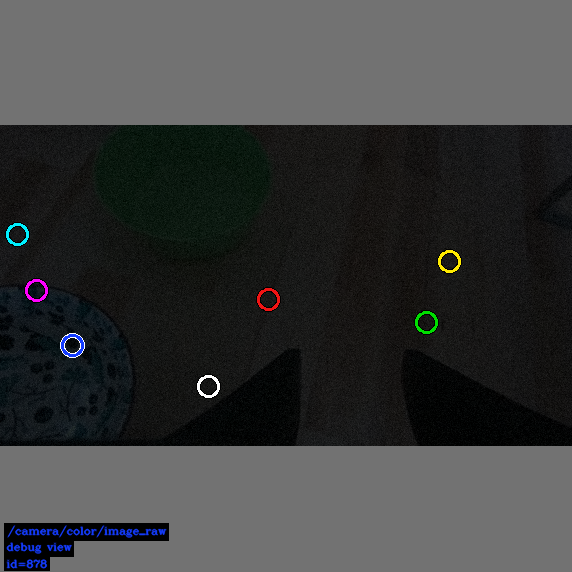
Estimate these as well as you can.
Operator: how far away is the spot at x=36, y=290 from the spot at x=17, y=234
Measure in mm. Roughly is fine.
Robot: 103 mm
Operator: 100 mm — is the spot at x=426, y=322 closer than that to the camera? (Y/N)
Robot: N
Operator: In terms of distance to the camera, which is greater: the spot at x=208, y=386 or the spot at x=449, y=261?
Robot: the spot at x=449, y=261
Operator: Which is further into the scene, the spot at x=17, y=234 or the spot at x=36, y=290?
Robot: the spot at x=17, y=234
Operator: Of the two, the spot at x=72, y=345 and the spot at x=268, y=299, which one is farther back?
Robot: the spot at x=268, y=299
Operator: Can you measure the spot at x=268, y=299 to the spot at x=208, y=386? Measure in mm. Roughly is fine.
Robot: 76 mm
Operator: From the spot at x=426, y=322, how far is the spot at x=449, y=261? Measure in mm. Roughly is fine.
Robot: 68 mm
